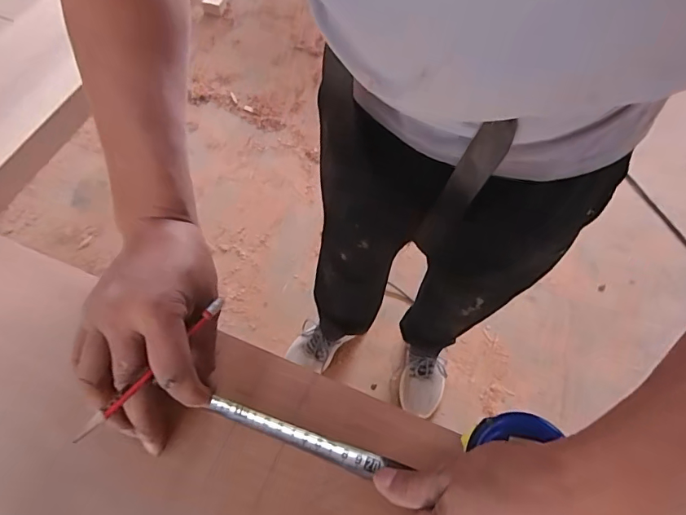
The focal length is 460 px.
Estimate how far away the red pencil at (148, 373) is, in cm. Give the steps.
Opposite edges: (74, 442), (223, 300)
True size parallel to the image plane ≈ 13.6 cm
Size in the image = √((223 - 74)² + (442 - 300)²) = 206 px
Depth = focal length · true size / size in the image = 460 · 13.6 / 206 = 30.4 cm
